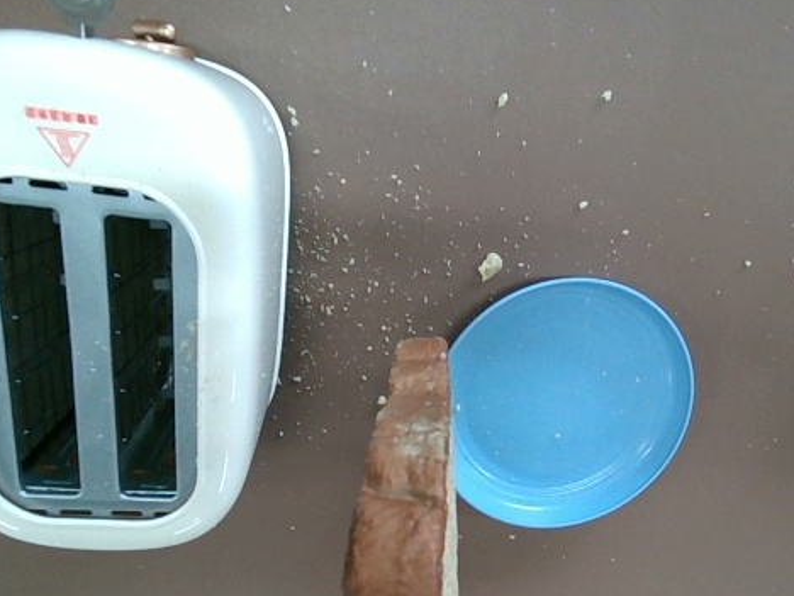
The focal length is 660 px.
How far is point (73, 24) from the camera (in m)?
0.25
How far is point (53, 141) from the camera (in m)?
0.24
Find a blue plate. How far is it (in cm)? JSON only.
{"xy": [572, 381], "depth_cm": 48.8}
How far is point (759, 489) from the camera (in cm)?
56.3
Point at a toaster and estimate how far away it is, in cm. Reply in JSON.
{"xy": [97, 185], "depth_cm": 25.0}
